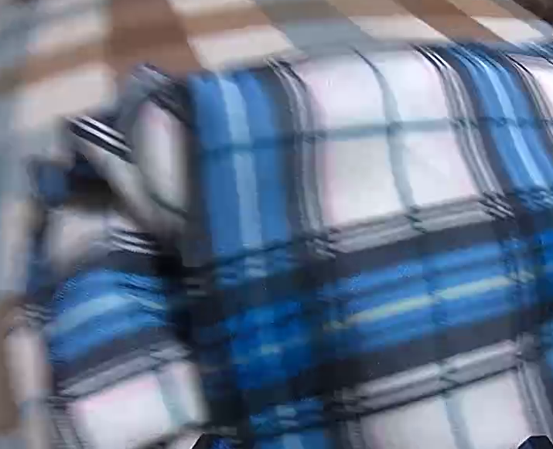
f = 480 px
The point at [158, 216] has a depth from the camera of 17.4 centimetres.
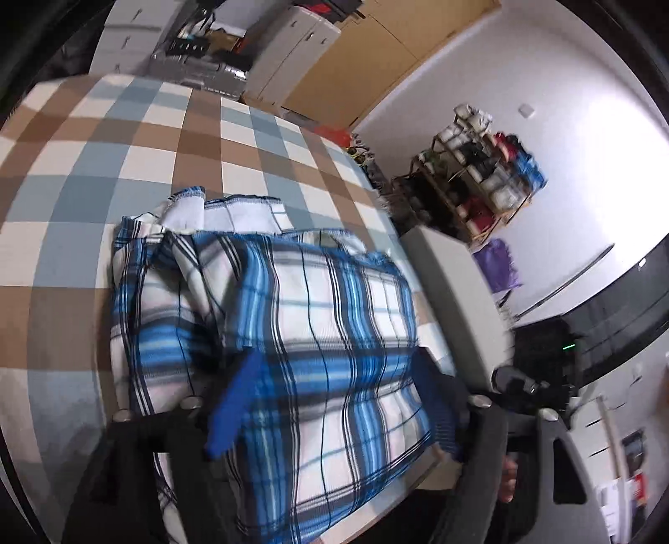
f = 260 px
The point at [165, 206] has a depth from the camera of 21.0 centimetres.
